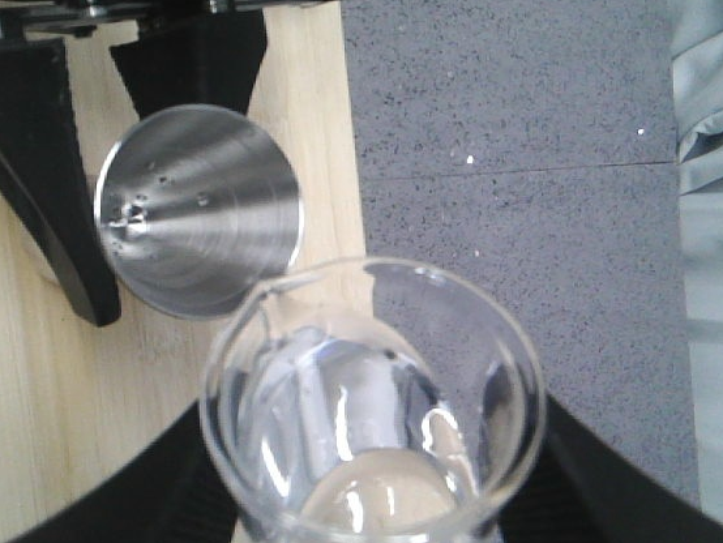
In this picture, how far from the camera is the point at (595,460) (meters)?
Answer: ~0.09 m
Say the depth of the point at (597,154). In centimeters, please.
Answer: ~46 cm
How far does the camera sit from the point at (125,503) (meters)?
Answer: ~0.08 m
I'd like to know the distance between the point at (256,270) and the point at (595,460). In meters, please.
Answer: ~0.09 m
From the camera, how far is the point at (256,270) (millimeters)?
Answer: ~150 mm
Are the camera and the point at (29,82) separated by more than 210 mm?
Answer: no
